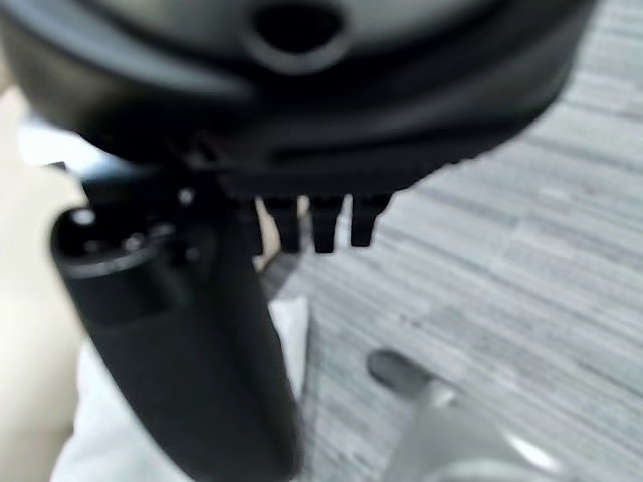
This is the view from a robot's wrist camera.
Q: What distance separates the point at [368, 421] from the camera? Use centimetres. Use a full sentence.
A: Looking through the camera, the point at [368, 421] is about 57.1 centimetres away.
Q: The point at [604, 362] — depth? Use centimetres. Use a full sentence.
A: The point at [604, 362] lies at roughly 49.9 centimetres from the camera.
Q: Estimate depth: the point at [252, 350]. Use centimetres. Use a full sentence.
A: The range from the camera to the point at [252, 350] is 6.3 centimetres.
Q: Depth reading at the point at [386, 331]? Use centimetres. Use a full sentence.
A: The photo places the point at [386, 331] at a depth of 61.6 centimetres.
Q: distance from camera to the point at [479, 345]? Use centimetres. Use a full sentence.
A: Measured from the camera, the point at [479, 345] is 55.8 centimetres away.
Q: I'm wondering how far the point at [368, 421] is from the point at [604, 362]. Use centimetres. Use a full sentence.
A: distance from the point at [604, 362] to the point at [368, 421] is roughly 41.1 centimetres
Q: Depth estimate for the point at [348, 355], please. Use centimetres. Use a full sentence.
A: The estimated depth of the point at [348, 355] from the camera is 62.4 centimetres.
